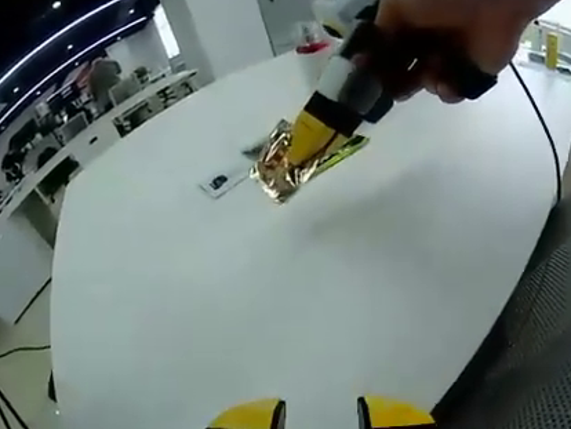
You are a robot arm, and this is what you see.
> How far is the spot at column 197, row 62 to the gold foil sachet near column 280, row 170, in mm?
3014 millimeters
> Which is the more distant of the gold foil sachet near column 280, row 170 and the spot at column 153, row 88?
The spot at column 153, row 88
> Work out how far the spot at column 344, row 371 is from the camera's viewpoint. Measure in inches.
6.2 inches
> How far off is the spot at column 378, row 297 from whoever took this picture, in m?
0.191 meters
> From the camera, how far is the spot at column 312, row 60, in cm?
36.9 centimeters
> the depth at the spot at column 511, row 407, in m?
0.101 meters
